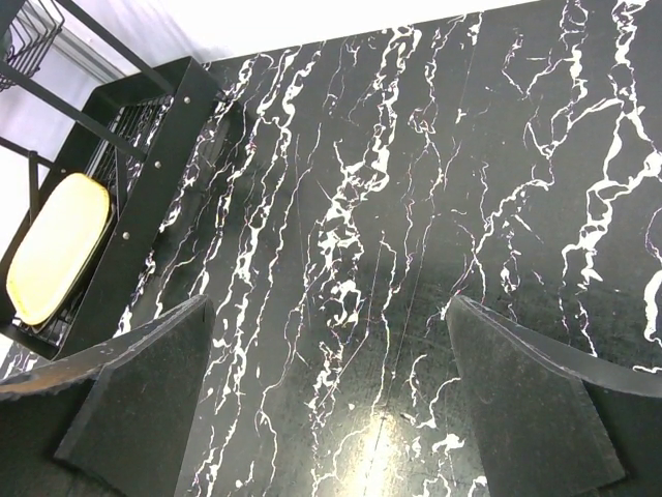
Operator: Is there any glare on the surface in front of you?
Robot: Yes, a bright reflection near the bottom
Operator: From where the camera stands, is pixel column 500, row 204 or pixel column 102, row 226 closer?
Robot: The closer one is pixel column 500, row 204.
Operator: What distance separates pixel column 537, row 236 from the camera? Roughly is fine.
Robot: Maybe 312 millimetres.
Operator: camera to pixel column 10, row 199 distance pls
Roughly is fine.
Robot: It's 611 millimetres away.
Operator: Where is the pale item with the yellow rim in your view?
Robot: It is in the black rack at the left.
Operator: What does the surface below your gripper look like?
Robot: Black marble pattern with white veins
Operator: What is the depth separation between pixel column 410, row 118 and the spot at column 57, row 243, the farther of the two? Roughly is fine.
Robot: 156 millimetres, approximately.
